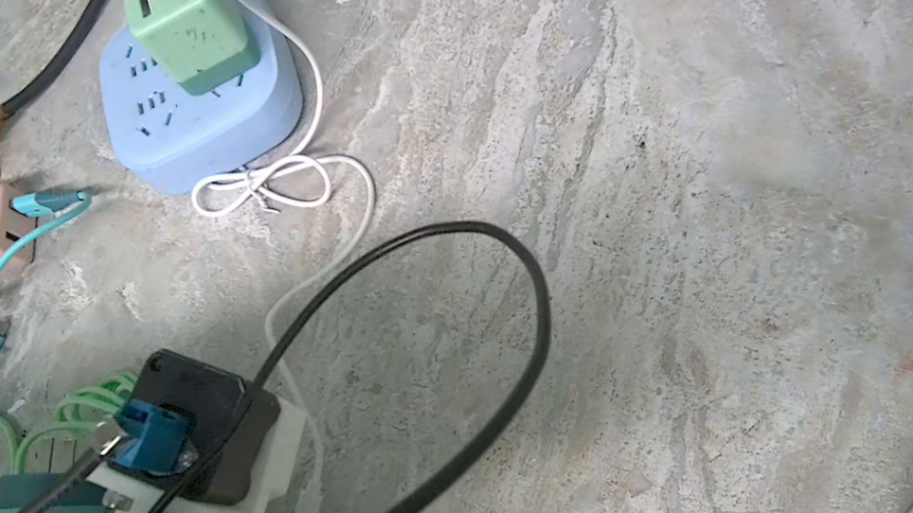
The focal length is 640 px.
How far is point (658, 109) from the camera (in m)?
0.311
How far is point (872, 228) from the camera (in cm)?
27.6
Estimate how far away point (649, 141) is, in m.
0.307
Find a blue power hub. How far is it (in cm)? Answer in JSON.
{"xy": [220, 139], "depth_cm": 32.9}
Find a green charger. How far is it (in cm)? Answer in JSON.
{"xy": [191, 30], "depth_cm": 29.9}
